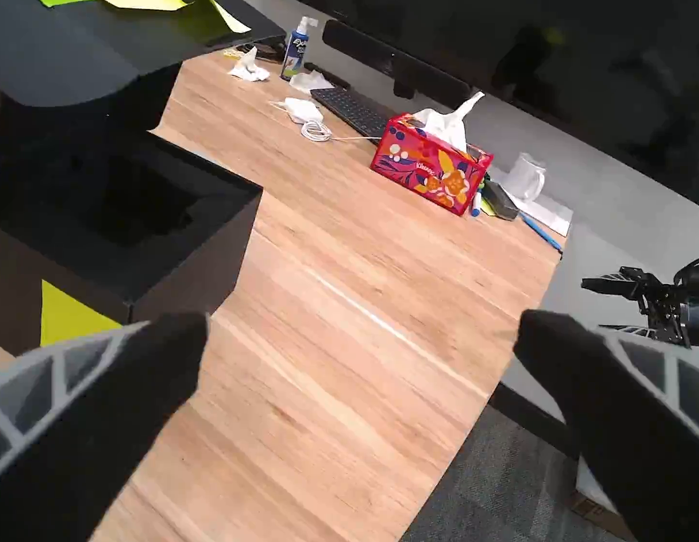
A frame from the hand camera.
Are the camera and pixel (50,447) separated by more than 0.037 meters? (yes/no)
Yes.
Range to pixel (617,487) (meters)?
Approximately 0.082 meters.
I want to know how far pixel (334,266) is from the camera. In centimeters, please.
Approximately 70.5 centimeters.
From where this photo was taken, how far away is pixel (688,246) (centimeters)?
Approximately 112.8 centimeters.
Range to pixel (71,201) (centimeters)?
Approximately 42.9 centimeters.
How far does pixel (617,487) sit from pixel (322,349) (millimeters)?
Approximately 504 millimeters.
